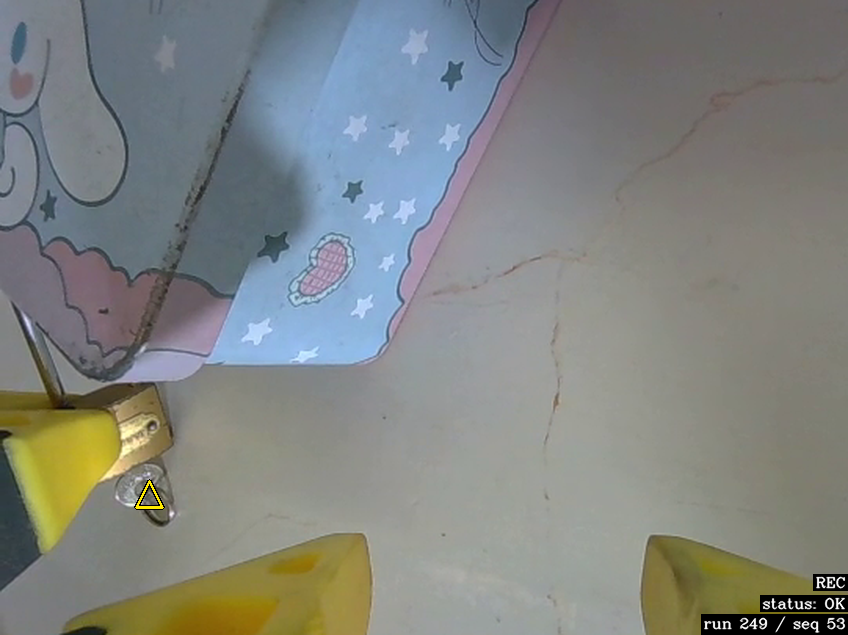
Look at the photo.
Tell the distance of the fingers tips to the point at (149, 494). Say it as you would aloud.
one hundred seventy-seven millimetres
